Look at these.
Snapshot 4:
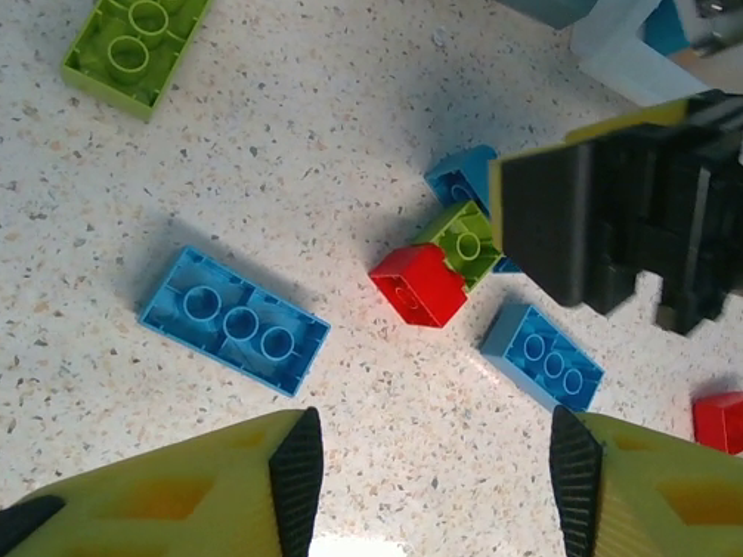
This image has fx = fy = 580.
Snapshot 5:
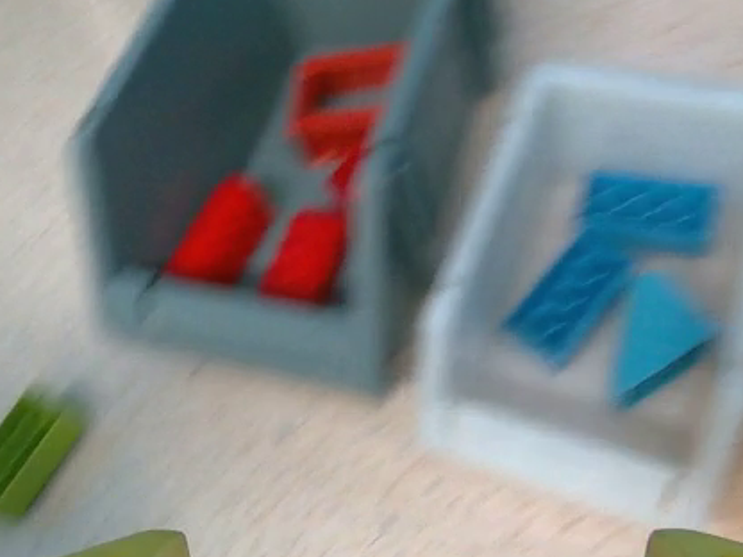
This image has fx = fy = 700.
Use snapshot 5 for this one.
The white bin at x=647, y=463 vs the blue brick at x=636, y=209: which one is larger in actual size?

The white bin.

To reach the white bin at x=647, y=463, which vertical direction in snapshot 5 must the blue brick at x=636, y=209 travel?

Down.

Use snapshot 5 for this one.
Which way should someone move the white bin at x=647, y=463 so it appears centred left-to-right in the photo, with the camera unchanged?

Left.

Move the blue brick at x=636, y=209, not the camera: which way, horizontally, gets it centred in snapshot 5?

Left.

